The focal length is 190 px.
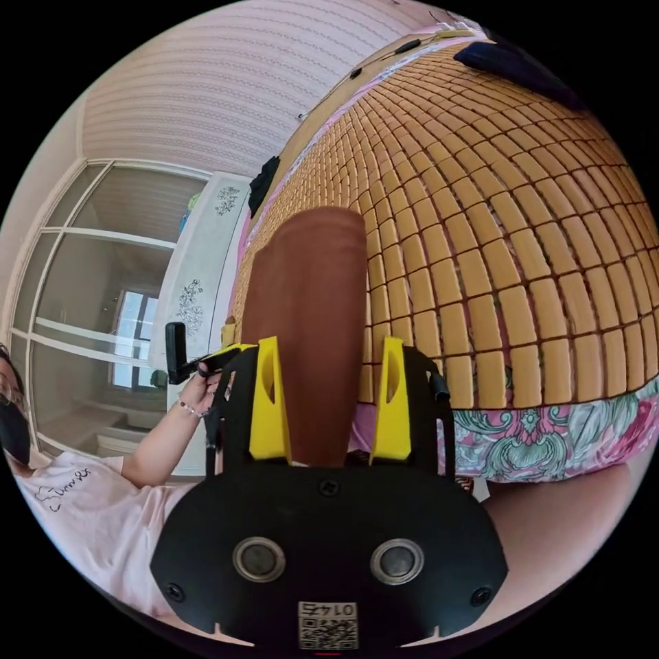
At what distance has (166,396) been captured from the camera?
1.118 meters

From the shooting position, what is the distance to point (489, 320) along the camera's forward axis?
114 mm

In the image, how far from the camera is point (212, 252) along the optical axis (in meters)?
1.311

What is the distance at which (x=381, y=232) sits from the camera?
0.214 metres

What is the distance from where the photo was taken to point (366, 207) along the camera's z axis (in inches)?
9.48

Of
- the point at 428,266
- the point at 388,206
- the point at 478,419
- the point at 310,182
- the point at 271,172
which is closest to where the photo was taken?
the point at 478,419

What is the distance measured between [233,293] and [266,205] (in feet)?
2.157

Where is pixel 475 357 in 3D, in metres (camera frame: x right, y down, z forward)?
(0.108, 0.015, 0.121)

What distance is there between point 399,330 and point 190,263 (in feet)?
5.468

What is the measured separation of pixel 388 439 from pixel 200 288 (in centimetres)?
160.8

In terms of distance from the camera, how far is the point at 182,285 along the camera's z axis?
3.824 feet

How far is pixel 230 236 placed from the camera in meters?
1.401

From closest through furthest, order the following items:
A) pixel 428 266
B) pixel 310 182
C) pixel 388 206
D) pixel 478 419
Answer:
pixel 478 419 → pixel 428 266 → pixel 388 206 → pixel 310 182

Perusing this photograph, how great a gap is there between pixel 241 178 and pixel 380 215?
7.165 ft

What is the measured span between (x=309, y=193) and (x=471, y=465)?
629 millimetres

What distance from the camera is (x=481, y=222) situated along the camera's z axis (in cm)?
11.8

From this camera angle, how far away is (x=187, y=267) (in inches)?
47.12

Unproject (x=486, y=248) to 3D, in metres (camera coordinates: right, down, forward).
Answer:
(0.125, -0.072, 0.117)

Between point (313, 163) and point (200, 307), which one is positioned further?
point (200, 307)

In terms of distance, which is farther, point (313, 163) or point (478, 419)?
point (313, 163)

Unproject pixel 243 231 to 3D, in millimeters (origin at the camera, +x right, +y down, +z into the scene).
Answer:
(-780, -921, 1441)

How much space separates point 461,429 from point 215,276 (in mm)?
1654

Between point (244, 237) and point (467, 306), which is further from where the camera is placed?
point (244, 237)
